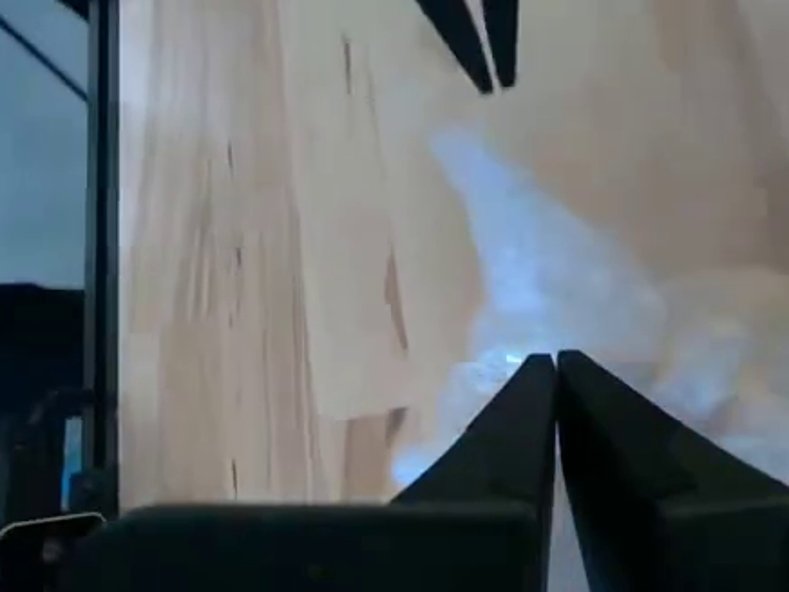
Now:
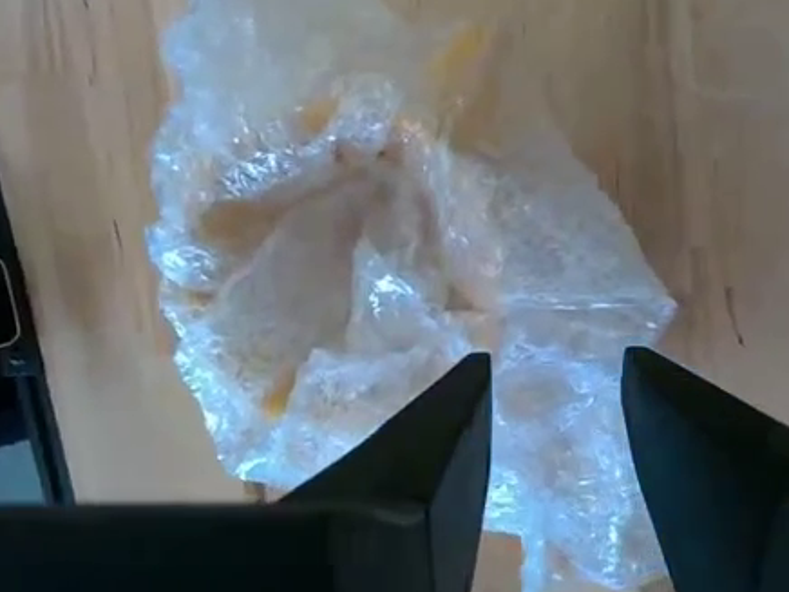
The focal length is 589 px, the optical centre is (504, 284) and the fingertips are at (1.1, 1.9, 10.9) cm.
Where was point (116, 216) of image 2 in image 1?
[235, 455]
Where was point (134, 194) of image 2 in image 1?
[259, 430]
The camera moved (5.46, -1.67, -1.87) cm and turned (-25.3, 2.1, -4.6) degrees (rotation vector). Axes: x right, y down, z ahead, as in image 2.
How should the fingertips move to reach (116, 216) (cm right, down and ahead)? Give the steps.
Same point in image 1: (235, 455)
Lens distortion: small
Corrected for the turn = (235, 455) rotated by (25.3, -2.1, 4.6) degrees = (212, 167)
Disparity in x = 212 - 116 = 96 px
Pixels from centre = 212 - 504 = -292 px
Depth = (focal length * move right - pixels from centre * move ahead) / disparity = (589 * 5.46 - (-292) * (-1.87)) / 96 = (3215.94 - 546.04) / 96 = 2669.9 / 96 = 27.8 cm
Right of the camera ~ -18.5 cm
Down from the camera ~ -3.3 cm
Offset = (right, down, depth) - fingertips = (-18.5, -3.3, 27.8) - (1.1, 1.9, 10.9) = (-19.6, -5.2, 16.9) cm
Would the fingertips close on that exact spot? no
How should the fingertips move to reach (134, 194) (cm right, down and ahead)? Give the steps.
Same point in image 1: (259, 430)
Lens distortion: small
Corrected for the turn = (259, 430) rotated by (25.3, -2.1, 4.6) degrees = (233, 144)
Disparity in x = 233 - 134 = 99 px
Pixels from centre = 233 - 504 = -271 px
Depth = (focal length * move right - pixels from centre * move ahead) / disparity = (589 * 5.46 - (-271) * (-1.87)) / 99 = (3215.94 - 506.77) / 99 = 2709.17 / 99 = 27.4 cm
Right of the camera ~ -17.4 cm
Down from the camera ~ -4.2 cm
Offset = (right, down, depth) - fingertips = (-17.4, -4.2, 27.4) - (1.1, 1.9, 10.9) = (-18.5, -6.1, 16.5) cm
Would the fingertips close on that exact spot? no
